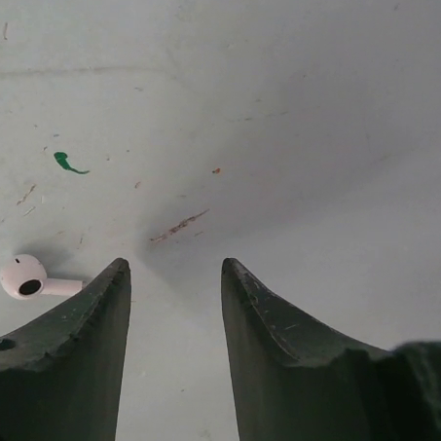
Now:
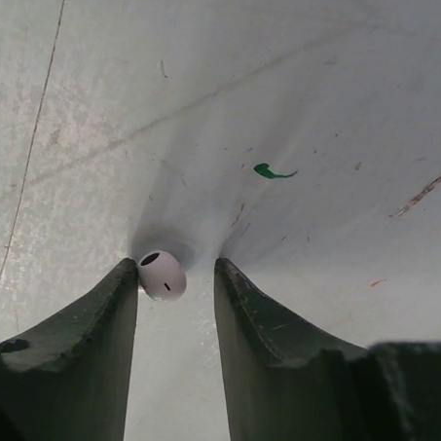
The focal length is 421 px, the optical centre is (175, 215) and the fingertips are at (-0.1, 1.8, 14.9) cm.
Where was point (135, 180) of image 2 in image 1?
out of view
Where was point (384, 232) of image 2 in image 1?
[143, 253]
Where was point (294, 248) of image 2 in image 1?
[67, 245]
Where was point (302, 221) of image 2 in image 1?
[80, 220]
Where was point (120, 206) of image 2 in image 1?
out of view
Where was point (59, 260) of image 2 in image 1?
out of view
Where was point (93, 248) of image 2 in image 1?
out of view
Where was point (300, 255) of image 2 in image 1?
[70, 254]
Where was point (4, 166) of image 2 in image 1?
out of view
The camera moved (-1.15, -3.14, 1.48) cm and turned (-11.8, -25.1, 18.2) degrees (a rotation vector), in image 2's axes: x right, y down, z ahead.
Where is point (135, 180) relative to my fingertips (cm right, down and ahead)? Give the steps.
Match in image 1: out of view, so can't triangulate
Depth ~ 13.0 cm
Right of the camera = (x - centre x) * depth / focal length = (135 - 175) * 13.0 / 421 = -1.2 cm
Down from the camera = (y - centre y) * depth / focal length = (180 - 215) * 13.0 / 421 = -1.1 cm
From the fingertips = (right, down, depth) - fingertips = (-1.2, -1.1, 13.0) - (-0.1, 1.8, 14.9) = (-1.1, -2.9, -1.9) cm
Between the fingers? no
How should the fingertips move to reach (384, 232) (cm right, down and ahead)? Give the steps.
Match in image 1: (143, 253)
Lens distortion: small
Corrected for the turn = (143, 253) rotated by (11.8, 25.1, -18.2) degrees = (332, 143)
Disparity in y = 143 - 232 = -89 px
Pixels from centre = 143 - 215 = -72 px
Depth = (focal length * move down - pixels from centre * move ahead) / disparity = (421 * (-3.14) - (-72) * 1.48) / (-89) = (-1321.94 - (-106.56)) / (-89) = -1215.38 / (-89) = 13.7 cm
Right of the camera = (x - centre x) * depth / focal length = (384 - 175) * 13.7 / 421 = 6.8 cm
Down from the camera = (y - centre y) * depth / focal length = (232 - 215) * 13.7 / 421 = 0.6 cm
From the fingertips = (right, down, depth) - fingertips = (6.8, 0.6, 13.7) - (-0.1, 1.8, 14.9) = (6.9, -1.2, -1.2) cm
Between the fingers? no
